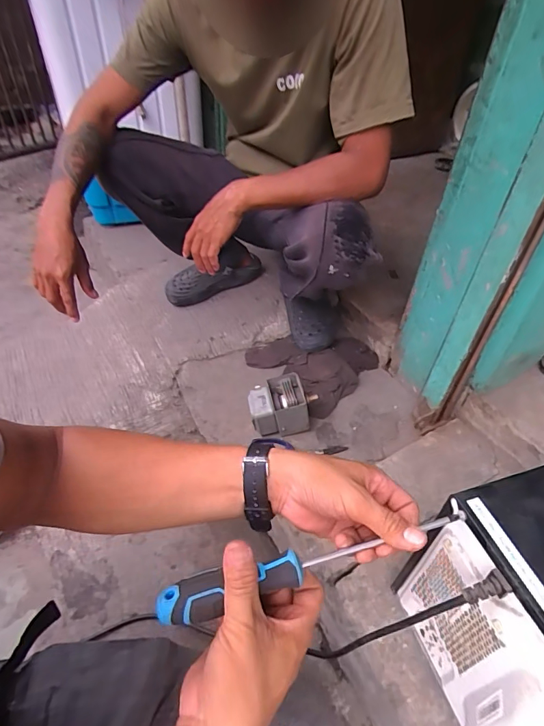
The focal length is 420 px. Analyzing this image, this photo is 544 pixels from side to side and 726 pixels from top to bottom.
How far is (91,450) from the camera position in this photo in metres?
0.40

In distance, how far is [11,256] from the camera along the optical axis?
5.203 feet

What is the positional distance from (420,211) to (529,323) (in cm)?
81.4

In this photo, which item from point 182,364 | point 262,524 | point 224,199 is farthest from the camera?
point 182,364

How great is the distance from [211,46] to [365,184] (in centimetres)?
30.7

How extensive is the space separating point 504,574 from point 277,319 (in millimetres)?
738

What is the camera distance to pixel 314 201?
2.114 feet

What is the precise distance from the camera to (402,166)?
5.410ft

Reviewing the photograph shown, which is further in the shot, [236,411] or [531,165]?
[236,411]

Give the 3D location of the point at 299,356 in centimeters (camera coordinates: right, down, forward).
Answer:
(6.1, -1.4, 92.6)

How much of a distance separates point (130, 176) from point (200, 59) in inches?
8.53

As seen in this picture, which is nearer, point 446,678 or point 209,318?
point 446,678

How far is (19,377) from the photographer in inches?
40.72

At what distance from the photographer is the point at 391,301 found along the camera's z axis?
0.94 meters

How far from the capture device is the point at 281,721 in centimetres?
40.3

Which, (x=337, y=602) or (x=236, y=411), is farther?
(x=236, y=411)

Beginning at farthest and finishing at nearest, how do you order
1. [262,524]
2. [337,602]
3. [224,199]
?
[224,199] → [337,602] → [262,524]

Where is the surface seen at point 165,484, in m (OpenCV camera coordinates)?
(-0.098, 0.112, 0.384)

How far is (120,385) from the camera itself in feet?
3.12

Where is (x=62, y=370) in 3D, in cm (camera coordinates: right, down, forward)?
(-50.6, 1.9, 101.0)

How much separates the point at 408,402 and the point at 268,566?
619 millimetres

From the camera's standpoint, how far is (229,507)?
38.5 cm

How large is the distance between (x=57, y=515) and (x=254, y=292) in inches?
29.39
